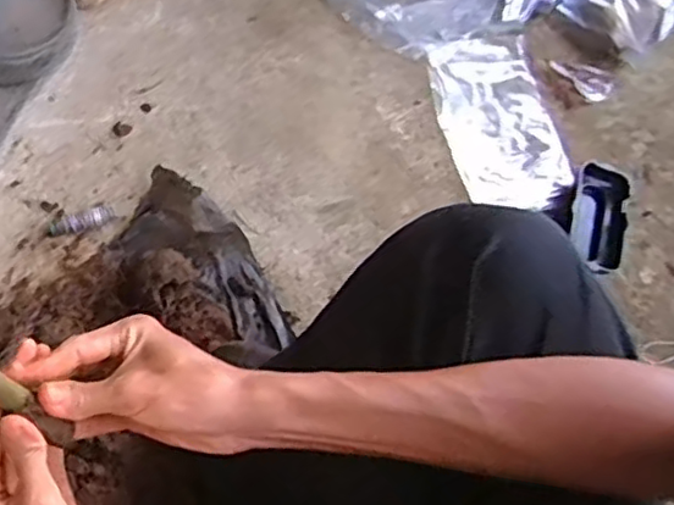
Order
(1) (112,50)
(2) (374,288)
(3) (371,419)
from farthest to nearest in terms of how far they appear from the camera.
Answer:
(1) (112,50) > (2) (374,288) > (3) (371,419)

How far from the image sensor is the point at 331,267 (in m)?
0.718

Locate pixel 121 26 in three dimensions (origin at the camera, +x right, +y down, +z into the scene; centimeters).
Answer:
(-22.4, -23.6, 75.2)

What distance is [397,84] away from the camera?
0.819 meters

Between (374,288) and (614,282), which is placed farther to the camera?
(614,282)

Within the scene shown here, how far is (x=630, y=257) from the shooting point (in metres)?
0.802

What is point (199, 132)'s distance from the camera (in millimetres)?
739

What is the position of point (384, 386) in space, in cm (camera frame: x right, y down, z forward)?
(2.3, 7.3, 42.1)

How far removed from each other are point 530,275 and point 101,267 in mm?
368

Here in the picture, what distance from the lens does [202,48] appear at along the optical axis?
0.784 m

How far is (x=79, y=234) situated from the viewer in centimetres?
66.0

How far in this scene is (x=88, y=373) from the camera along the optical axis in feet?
1.409

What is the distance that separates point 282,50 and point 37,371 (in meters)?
0.517

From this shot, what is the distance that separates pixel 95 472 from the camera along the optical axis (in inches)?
21.89

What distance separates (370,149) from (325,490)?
360 mm

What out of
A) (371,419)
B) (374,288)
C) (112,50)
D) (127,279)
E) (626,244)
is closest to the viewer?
(371,419)

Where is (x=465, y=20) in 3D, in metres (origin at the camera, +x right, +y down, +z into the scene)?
(0.129, -0.247, 0.843)

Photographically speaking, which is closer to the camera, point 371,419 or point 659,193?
point 371,419

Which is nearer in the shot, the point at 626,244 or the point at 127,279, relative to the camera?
the point at 127,279

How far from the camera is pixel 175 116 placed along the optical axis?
2.434ft

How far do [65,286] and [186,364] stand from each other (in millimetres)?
295

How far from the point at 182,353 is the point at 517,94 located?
54.3cm

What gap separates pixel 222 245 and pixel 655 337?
0.420 meters
